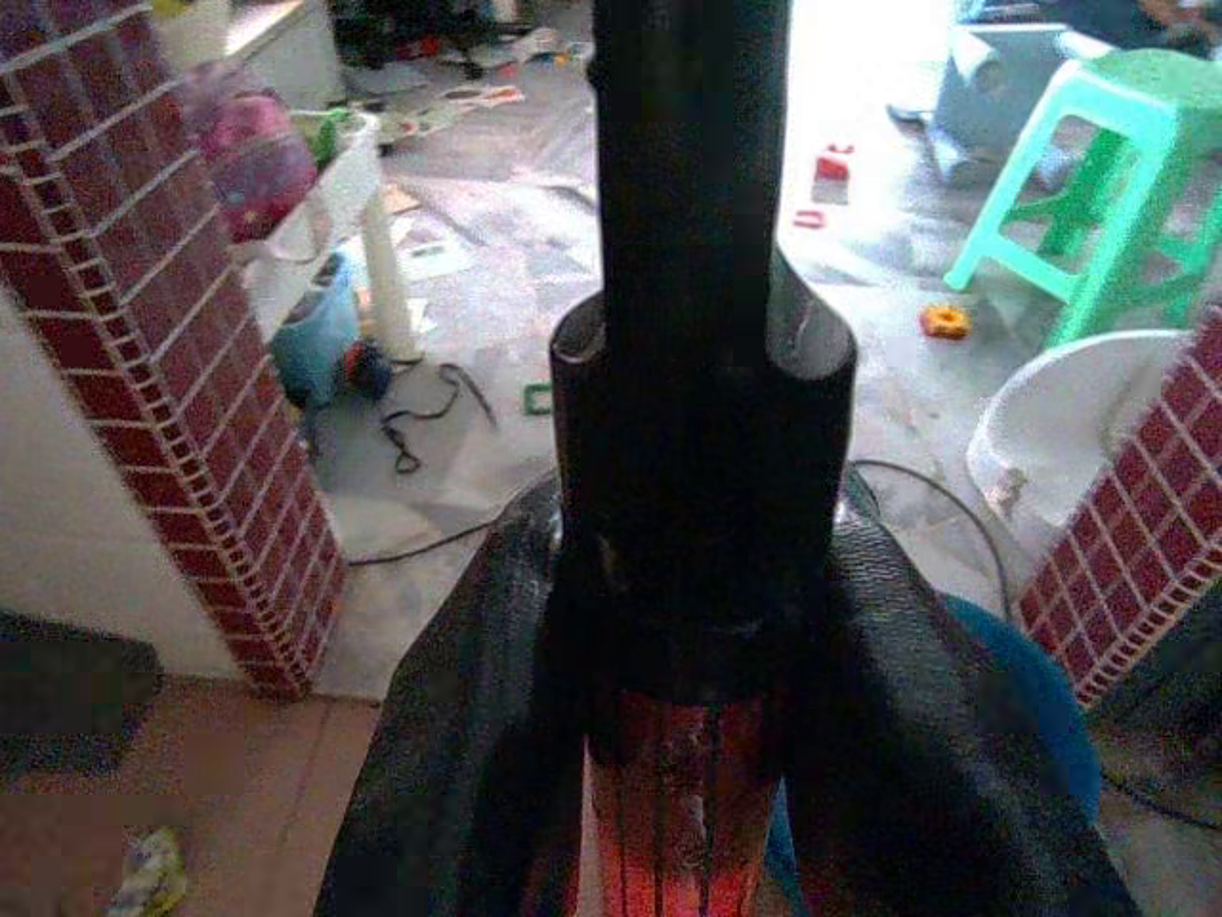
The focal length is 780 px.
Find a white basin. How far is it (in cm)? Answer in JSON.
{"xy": [1062, 415], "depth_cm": 96.9}
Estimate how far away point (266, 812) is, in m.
0.72
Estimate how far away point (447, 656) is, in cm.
6.3
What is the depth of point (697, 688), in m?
0.07
